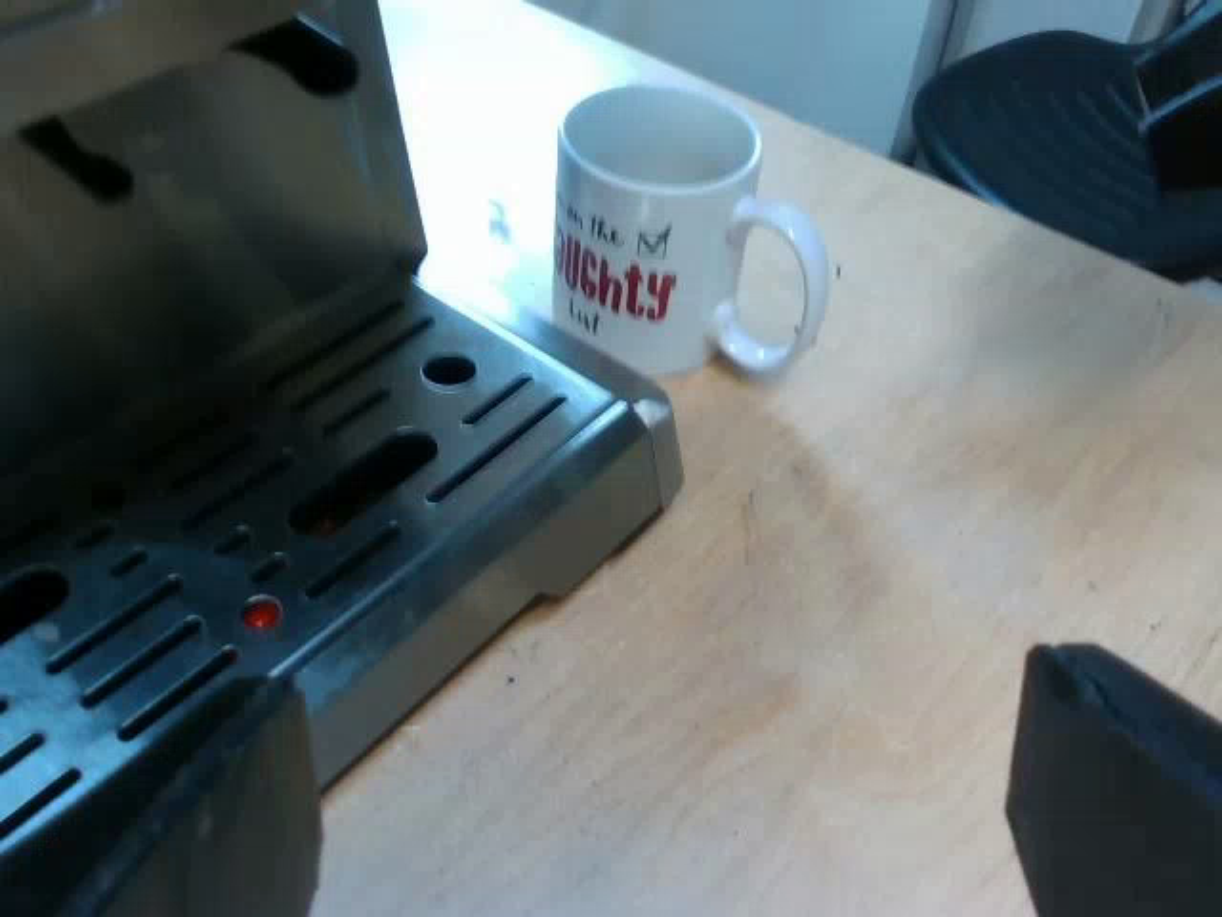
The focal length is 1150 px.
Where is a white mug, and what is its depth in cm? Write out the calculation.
Position in the image: (659, 220)
Opposite edges: (690, 88), (690, 367)
Apparent size = 367 - 88 = 279 px
Physical size ≈ 11.4 cm
Distance = focal length · physical size / apparent size = 1150 · 11.4 / 279 = 47.0 cm
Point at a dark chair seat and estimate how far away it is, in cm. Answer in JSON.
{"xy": [1070, 136], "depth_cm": 103.2}
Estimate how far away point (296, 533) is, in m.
0.344
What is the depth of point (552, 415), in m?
0.387
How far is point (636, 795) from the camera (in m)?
0.358
